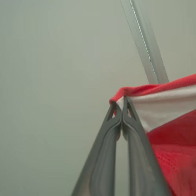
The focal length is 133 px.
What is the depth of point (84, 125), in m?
0.424
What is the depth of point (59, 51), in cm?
39.6
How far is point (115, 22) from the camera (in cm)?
40.9
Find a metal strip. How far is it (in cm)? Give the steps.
Location: (145, 49)
Endpoints: (135, 44), (155, 37)
Apparent size = √((155 − 135)² + (44 − 37)²) = 21 px
Real size ≈ 7.0 cm
Distance from the camera = focal length × real size ÷ apparent size = 133 × 7.0 ÷ 21 = 44.3 cm
